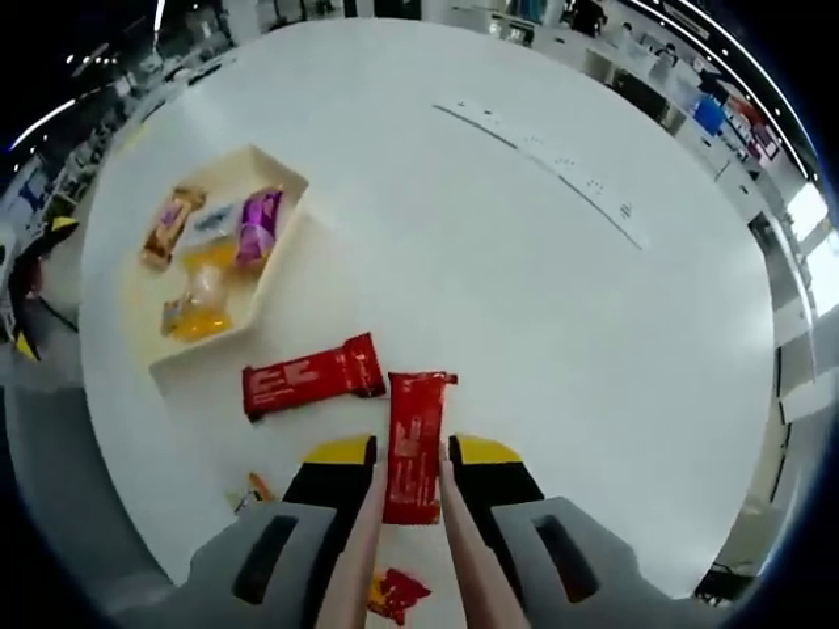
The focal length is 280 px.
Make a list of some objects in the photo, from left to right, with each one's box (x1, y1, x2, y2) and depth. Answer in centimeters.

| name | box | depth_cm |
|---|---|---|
| yellow wrapped candy | [161, 263, 232, 342] | 15.8 |
| purple wrapped candy | [236, 189, 283, 265] | 18.3 |
| small red candy wrapper | [243, 333, 385, 422] | 15.6 |
| small red candy wrapper | [383, 372, 458, 525] | 13.8 |

